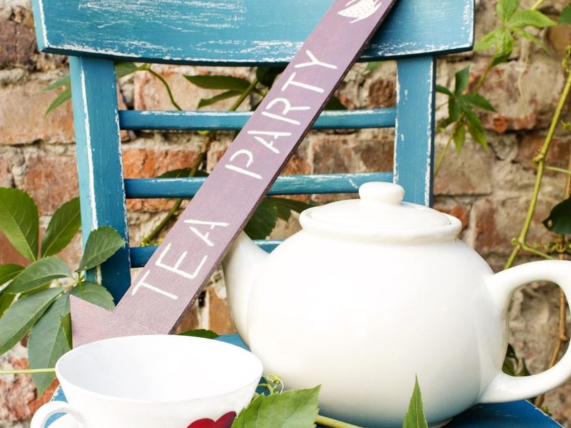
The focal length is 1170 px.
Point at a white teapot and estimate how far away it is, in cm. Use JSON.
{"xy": [390, 311], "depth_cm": 73.2}
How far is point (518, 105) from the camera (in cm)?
139.7
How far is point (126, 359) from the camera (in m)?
0.750
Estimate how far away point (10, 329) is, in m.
0.848
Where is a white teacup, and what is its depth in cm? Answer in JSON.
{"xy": [151, 402], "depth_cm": 66.0}
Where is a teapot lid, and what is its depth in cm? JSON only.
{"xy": [380, 215], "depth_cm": 77.3}
